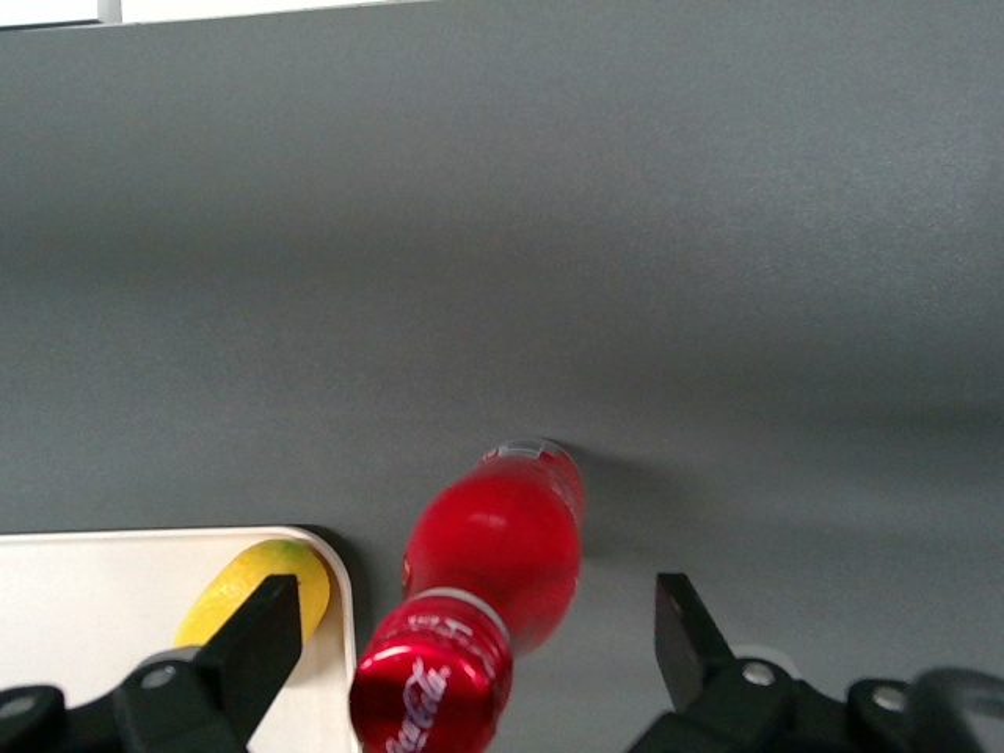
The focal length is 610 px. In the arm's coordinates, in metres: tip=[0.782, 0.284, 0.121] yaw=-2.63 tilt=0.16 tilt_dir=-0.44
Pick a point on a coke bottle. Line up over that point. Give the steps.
Coke bottle: at (494, 551)
Spot straight below the gripper: (471, 585)
Error right in the picture ≈ 0.007 m
Error up in the picture ≈ 0.011 m
Picture right, in the arm's axes = (cos(yaw), sin(yaw)) = (cos(-2.63), sin(-2.63)) = (-0.872, -0.490)
Picture up, in the arm's axes = (-sin(yaw), cos(yaw)) = (0.490, -0.872)
Move = error right * picture right + error up * picture up = 0.007 * (-0.872, -0.490) + 0.011 * (0.490, -0.872) = (-0.001, -0.013) m
Goal = tip + move = (0.782, 0.284) + (-0.001, -0.013) = (0.781, 0.271) m
Distance to move = sqrt((-0.001)^2 + (-0.013)^2) = 0.013 m
Lined up already (within 0.02 m)? 0.013 < 0.02, so yes
